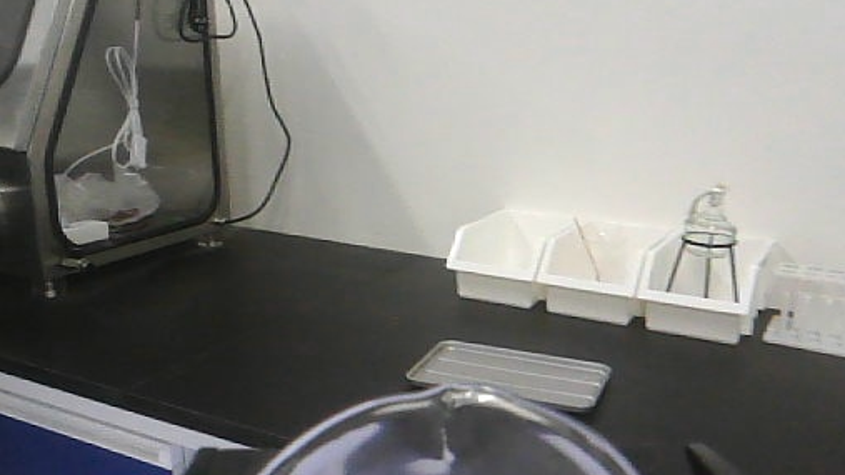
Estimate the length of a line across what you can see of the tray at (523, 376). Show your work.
Real size ≈ 23.5 cm
Opposite edges: (421, 360), (602, 389)
Apparent size = √((602 - 421)² + (389 - 360)²) = 183 px
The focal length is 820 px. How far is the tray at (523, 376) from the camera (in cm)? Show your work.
Depth = focal length × real size / apparent size = 820 × 23.5 / 183 = 105.3 cm
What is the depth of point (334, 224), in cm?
170.8
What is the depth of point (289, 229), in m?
1.763
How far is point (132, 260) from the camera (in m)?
1.526
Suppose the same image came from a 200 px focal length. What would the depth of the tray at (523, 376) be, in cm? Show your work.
Depth = focal length × real size / apparent size = 200 × 23.5 / 183 = 25.7 cm
